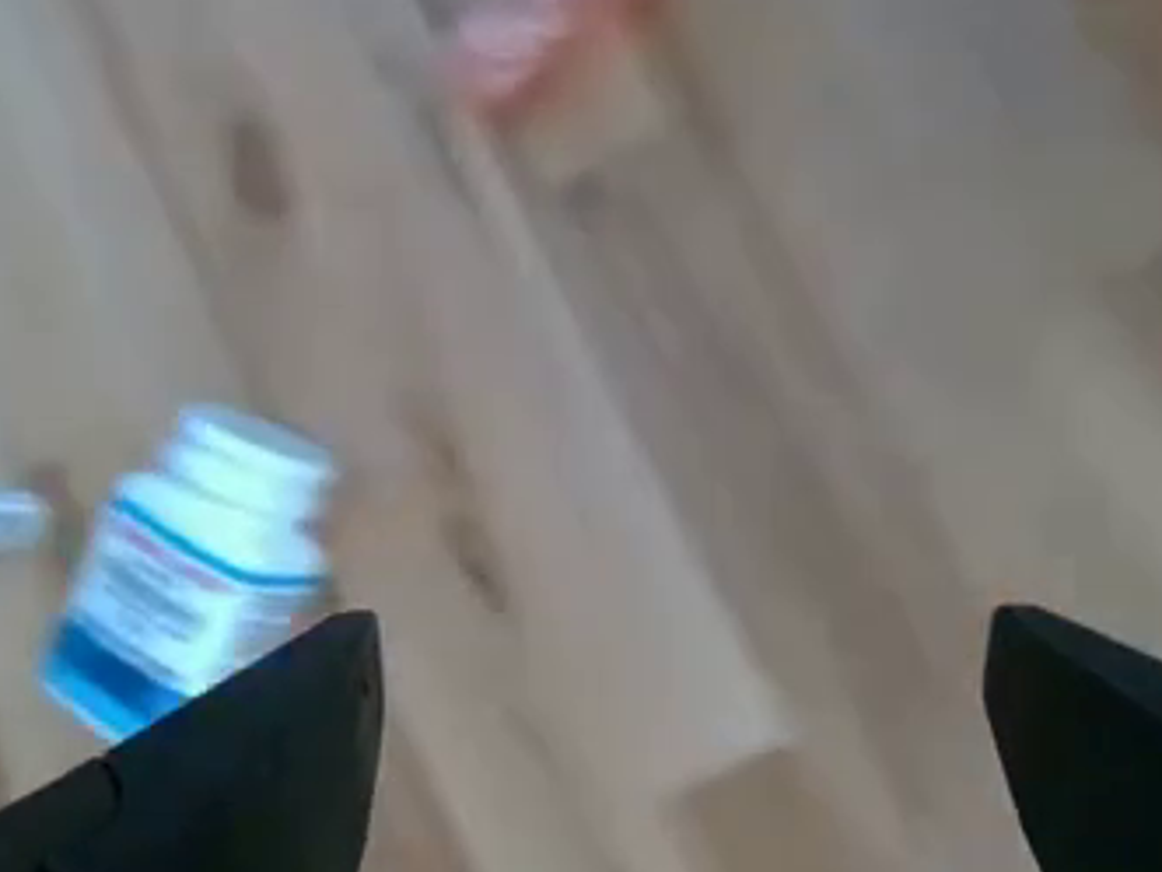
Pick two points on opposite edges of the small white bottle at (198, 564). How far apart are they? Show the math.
True size ≈ 9.0 cm
Edges: (68, 709), (310, 441)
Apparent size = √((310 − 68)² + (709 − 441)²) = 361 px
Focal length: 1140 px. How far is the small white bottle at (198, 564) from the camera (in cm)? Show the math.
Distance = focal length × true size ÷ apparent size = 1140 × 9.0 ÷ 361 = 28.4 cm
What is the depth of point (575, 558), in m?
0.28
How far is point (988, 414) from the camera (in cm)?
24.7
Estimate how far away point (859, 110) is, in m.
0.26
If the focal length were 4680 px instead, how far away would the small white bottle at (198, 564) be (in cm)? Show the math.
Distance = focal length × true size ÷ apparent size = 4680 × 9.0 ÷ 361 = 116.7 cm
